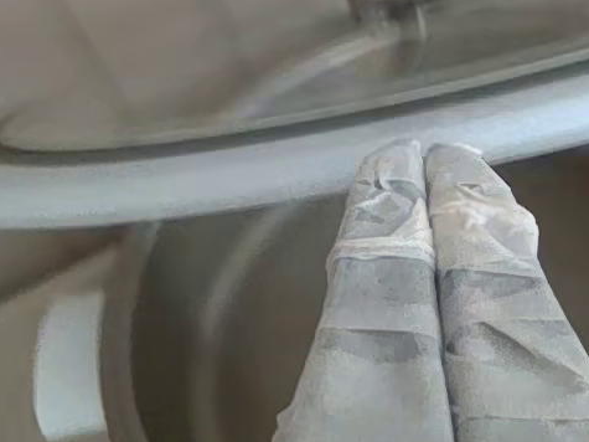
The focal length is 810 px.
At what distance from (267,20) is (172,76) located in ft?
0.215

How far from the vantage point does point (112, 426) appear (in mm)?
348

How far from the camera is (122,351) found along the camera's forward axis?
0.374 metres

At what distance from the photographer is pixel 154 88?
48.5 cm

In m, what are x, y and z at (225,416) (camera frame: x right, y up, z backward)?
(-0.035, -0.101, -0.423)

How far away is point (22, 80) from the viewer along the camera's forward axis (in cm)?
44.7

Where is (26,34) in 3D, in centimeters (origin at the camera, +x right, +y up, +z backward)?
(-13.9, 9.8, -43.1)

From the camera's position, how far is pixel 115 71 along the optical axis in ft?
1.533

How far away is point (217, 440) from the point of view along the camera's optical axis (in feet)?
1.347

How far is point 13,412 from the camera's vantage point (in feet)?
1.643

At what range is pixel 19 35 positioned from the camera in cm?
43.0

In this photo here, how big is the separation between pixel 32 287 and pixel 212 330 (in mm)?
149

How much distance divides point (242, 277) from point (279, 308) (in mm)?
28

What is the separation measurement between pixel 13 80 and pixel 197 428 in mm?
211

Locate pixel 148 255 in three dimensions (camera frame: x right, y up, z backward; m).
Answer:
(-0.071, -0.016, -0.400)

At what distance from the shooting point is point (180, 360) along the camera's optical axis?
0.420m
